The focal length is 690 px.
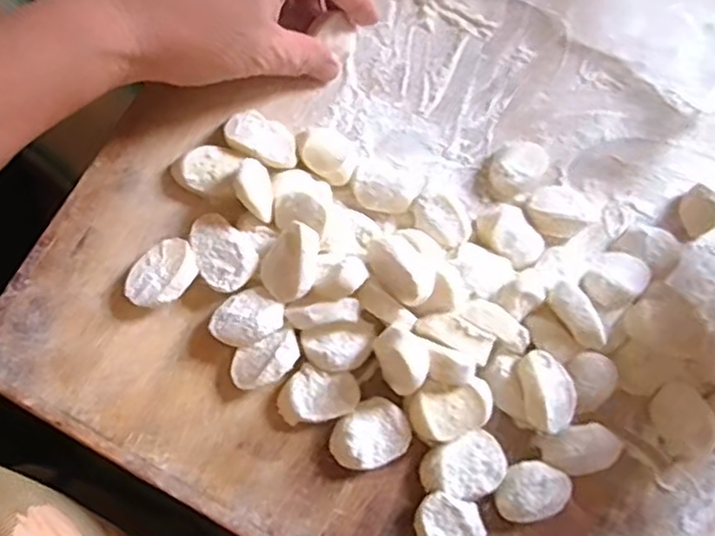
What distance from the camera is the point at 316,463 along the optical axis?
30.3 centimetres

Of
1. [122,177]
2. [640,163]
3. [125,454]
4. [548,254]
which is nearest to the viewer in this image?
[125,454]

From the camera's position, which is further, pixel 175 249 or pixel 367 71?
pixel 367 71

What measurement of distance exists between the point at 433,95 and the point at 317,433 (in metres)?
0.187

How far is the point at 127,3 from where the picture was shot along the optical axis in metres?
0.271

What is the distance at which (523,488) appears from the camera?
12.21 inches

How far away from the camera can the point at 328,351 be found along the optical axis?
303mm

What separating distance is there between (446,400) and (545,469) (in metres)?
0.051

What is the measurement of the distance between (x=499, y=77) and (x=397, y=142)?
72mm

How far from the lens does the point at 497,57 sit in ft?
1.298

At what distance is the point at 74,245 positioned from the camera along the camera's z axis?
0.300 meters

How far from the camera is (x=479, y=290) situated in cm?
33.1

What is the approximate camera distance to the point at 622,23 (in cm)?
42.1

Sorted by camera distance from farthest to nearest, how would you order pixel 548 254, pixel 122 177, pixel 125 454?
pixel 548 254
pixel 122 177
pixel 125 454

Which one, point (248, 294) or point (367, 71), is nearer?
point (248, 294)

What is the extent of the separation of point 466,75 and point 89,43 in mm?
206

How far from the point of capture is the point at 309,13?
35.9cm

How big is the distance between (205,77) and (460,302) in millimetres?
152

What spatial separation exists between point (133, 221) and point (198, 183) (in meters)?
0.036

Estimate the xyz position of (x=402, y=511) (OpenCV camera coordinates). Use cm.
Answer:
(1.6, 10.3, 30.8)

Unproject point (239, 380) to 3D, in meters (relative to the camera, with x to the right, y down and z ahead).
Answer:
(-0.052, 0.048, 0.296)

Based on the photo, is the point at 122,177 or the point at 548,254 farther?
the point at 548,254

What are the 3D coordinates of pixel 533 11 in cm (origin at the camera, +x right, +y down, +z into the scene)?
(9.3, -14.3, 40.9)
